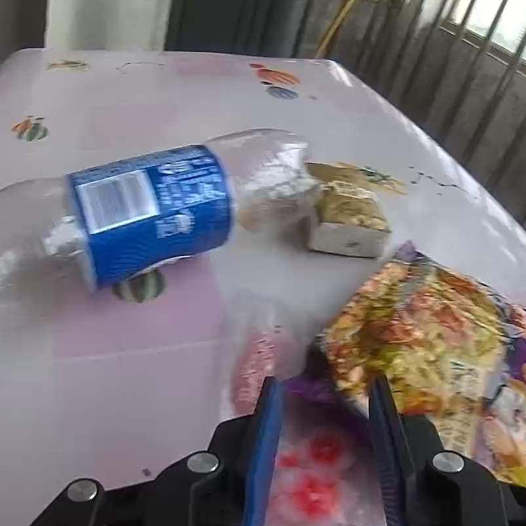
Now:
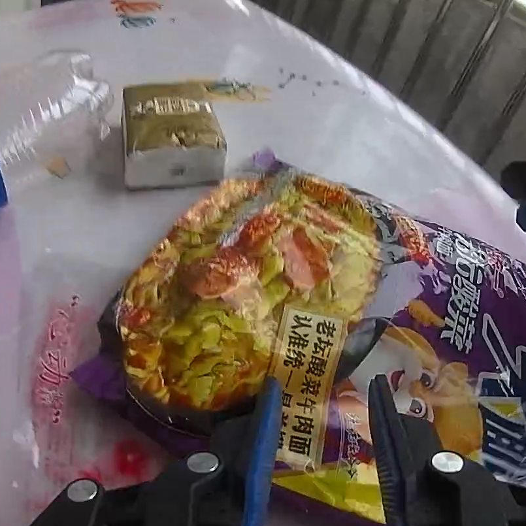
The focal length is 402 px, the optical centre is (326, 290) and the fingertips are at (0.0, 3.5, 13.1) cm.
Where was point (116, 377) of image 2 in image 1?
[325, 388]
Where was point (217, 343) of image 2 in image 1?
[404, 372]
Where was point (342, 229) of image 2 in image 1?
[474, 309]
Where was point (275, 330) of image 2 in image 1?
[439, 369]
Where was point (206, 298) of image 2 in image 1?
[392, 342]
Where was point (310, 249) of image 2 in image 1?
[457, 321]
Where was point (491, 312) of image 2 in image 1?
out of view
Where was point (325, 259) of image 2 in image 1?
[467, 328]
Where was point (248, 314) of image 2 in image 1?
[422, 356]
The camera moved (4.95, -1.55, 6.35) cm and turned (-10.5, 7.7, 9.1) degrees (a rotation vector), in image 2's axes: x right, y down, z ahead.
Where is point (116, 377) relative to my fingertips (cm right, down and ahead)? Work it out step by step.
Match in image 1: (325, 388)
Lens distortion: too large to triangulate
Estimated depth ≈ 12.1 cm
Right of the camera ≈ -7.2 cm
Down from the camera ≈ 3.0 cm
Offset = (right, down, depth) - fingertips = (-7.2, 3.0, 12.1) - (0.0, 3.5, 13.1) = (-7.2, -0.5, -1.0) cm
Between the fingers? no
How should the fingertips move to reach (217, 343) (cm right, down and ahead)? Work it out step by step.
Match in image 1: (404, 372)
Lens distortion: small
Without the rotation = (404, 372) rotated by (10.5, -7.7, -9.1) degrees = (354, 288)
Parallax in x = 354 - 217 = 137 px
Pixels from centre = 354 - 326 = 28 px
Depth = (focal length × move right - pixels from centre × move ahead) / parallax = (402 × 4.95 - 28 × 6.35) / 137 = (1989.9 - 177.8) / 137 = 1812.1 / 137 = 13.2 cm
Right of the camera = (x - centre x) × depth / focal length = (217 - 326) × 13.2 / 402 = -3.6 cm
Down from the camera = (y - centre y) × depth / focal length = (343 - 290) × 13.2 / 402 = 1.7 cm
Offset = (right, down, depth) - fingertips = (-3.6, 1.7, 13.2) - (0.0, 3.5, 13.1) = (-3.6, -1.8, 0.1) cm
Between the fingers? maybe
